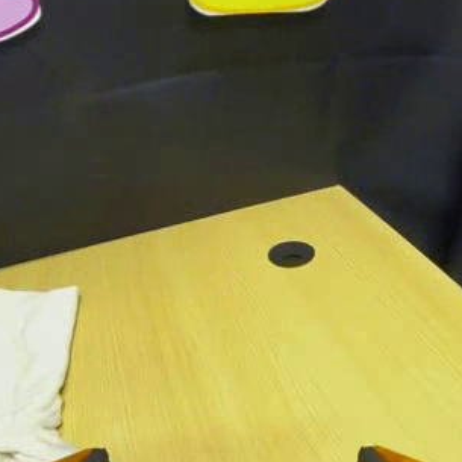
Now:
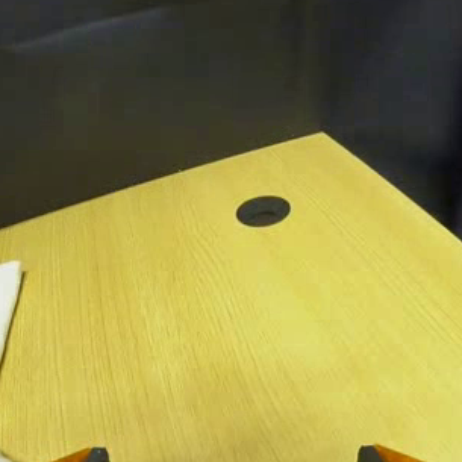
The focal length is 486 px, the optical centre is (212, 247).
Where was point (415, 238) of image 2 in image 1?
[419, 282]
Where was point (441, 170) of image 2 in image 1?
[441, 222]
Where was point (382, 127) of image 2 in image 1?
[391, 182]
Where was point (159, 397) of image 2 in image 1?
[212, 404]
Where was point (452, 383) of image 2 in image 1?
[448, 396]
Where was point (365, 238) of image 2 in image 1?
[378, 280]
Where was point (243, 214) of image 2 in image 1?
[273, 255]
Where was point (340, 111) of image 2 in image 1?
[356, 166]
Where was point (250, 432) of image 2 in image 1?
[289, 432]
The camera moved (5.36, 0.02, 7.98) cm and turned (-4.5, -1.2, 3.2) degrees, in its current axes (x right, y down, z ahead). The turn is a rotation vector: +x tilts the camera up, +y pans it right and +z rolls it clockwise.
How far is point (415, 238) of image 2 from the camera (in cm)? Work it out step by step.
In image 1: (419, 282)
Lens distortion: too large to triangulate
Estimated depth: about 41.0 cm
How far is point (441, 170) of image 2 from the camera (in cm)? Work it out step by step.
In image 1: (441, 222)
Lens distortion: too large to triangulate
Estimated depth: about 67.2 cm
